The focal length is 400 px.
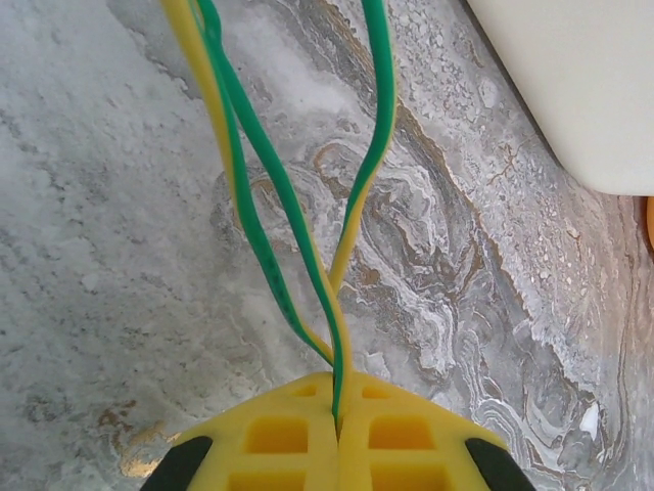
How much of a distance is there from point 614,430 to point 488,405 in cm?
12.6

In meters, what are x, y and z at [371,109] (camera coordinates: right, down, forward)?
(0.012, -0.040, 0.118)

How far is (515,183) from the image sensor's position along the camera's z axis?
159mm

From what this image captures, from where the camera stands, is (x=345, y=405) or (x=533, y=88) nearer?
(x=345, y=405)

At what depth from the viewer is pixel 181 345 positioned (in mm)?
93

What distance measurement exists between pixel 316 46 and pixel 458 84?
57 mm

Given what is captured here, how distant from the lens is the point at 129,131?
0.084m

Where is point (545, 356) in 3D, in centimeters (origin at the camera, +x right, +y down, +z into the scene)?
(9.7, 5.0, 18.0)

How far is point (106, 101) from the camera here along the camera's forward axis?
0.267 feet

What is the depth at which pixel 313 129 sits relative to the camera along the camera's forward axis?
10.8 cm

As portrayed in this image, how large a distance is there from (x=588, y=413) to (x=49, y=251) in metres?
0.245

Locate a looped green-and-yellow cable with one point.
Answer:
[271, 257]

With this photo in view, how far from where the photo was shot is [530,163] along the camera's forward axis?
0.165m

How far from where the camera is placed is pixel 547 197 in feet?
0.567

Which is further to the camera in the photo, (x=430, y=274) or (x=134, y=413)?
(x=430, y=274)

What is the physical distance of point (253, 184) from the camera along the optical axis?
0.100 m

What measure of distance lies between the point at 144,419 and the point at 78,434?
0.013 m

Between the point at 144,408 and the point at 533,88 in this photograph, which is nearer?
the point at 144,408
